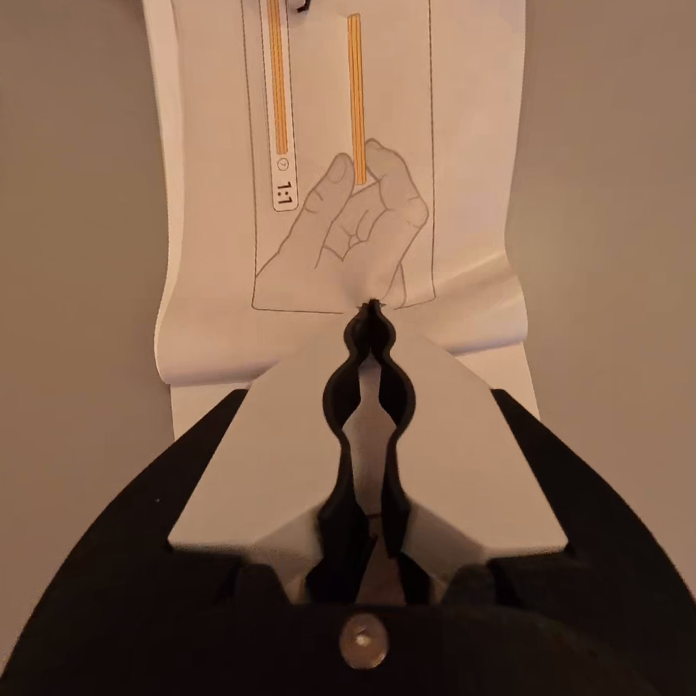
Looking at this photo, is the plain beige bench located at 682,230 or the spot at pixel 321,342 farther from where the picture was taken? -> plain beige bench located at 682,230
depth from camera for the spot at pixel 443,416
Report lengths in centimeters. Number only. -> 9
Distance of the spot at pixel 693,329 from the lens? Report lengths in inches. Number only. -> 6
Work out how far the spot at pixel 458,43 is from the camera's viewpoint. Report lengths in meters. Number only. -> 0.17
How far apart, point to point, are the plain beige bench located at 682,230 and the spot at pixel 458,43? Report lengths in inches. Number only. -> 4
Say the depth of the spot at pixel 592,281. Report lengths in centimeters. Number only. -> 15
